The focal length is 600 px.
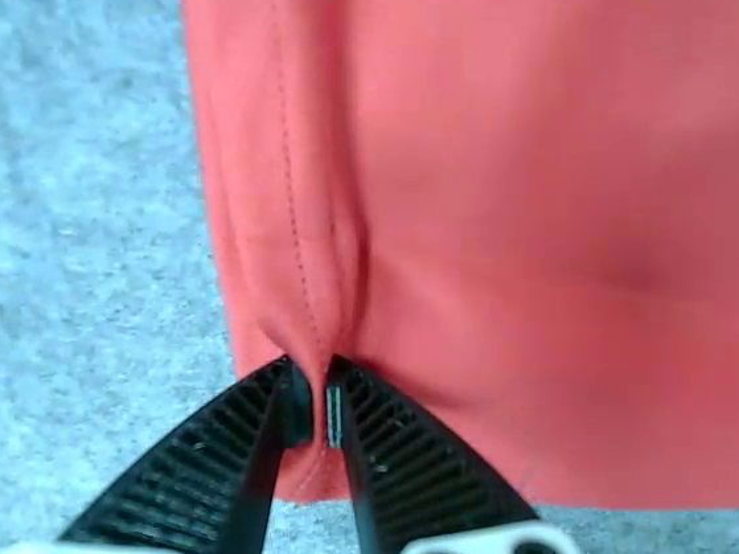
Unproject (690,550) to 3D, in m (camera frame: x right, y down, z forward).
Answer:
(0.087, 0.075, 0.169)

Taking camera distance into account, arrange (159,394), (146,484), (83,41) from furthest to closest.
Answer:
(159,394) → (83,41) → (146,484)

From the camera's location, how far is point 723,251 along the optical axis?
0.130 m

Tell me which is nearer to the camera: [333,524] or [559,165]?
[559,165]

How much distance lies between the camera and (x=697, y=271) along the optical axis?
0.132 metres

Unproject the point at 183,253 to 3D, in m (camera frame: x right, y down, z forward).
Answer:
(-0.042, -0.005, 0.132)

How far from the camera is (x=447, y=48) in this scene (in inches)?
4.45

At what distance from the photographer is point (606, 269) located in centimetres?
13.2

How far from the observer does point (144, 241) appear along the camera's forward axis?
0.130 metres

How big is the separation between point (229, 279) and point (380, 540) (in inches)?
2.66

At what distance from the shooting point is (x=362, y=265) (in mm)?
129

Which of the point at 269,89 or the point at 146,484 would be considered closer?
the point at 146,484

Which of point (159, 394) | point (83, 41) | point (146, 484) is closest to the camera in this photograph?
point (146, 484)

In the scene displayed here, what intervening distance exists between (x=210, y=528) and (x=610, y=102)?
102 millimetres

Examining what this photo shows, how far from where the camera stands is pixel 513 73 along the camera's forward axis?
11.4 cm

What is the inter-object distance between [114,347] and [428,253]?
0.076 metres

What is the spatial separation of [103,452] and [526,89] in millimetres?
129

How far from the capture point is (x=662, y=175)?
12.3 centimetres

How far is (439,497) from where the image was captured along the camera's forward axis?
88mm

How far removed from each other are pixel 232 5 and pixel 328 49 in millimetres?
19

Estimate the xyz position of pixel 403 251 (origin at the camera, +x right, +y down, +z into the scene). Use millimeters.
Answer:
(7, -5, 129)

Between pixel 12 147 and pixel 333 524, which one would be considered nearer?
pixel 12 147

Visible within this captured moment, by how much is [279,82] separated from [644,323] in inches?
3.69
